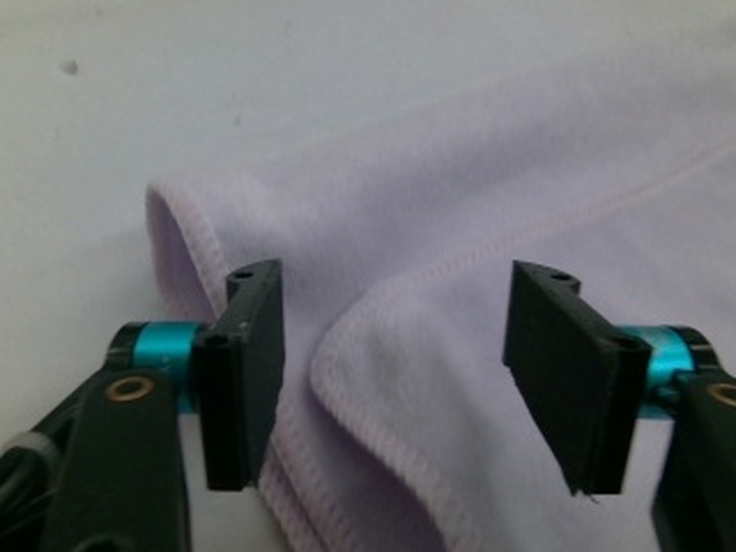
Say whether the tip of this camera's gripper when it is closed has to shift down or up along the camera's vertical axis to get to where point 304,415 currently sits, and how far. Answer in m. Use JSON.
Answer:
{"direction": "down", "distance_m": 0.020}

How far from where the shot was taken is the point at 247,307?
0.079 metres

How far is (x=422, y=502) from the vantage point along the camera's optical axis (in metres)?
0.093

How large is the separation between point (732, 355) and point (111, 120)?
0.211 metres

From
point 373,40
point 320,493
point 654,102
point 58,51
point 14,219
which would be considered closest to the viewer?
point 320,493

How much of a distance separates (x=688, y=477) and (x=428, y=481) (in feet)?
0.139

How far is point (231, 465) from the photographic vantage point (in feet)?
0.231

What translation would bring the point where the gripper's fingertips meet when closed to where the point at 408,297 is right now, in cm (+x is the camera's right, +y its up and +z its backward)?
(0.5, 0.2, -1.4)

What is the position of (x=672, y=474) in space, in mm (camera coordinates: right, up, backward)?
(41, -27, -69)

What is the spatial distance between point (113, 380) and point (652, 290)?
0.544ft

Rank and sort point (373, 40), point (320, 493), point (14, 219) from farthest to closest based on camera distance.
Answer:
point (373, 40) > point (14, 219) > point (320, 493)

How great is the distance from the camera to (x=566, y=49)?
241 millimetres

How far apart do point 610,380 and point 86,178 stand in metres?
0.142

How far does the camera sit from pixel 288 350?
0.360 ft

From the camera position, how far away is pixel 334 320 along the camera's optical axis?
0.395 ft

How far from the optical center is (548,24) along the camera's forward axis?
0.818 feet

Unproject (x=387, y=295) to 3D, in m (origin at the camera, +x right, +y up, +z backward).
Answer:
(0.005, -0.005, -0.128)

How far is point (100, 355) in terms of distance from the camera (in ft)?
0.381

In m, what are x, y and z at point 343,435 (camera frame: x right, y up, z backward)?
(-0.005, -0.032, -0.099)

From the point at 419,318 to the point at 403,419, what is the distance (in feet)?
0.091

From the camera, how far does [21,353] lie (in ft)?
0.368

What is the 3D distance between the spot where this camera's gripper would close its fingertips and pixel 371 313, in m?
0.008

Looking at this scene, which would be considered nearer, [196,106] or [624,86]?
[196,106]

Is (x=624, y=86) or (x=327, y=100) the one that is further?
(x=624, y=86)

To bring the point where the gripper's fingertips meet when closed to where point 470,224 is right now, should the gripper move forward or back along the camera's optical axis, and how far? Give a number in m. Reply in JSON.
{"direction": "forward", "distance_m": 0.050}

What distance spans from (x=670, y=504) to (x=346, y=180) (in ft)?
0.370

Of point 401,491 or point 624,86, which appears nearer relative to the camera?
point 401,491
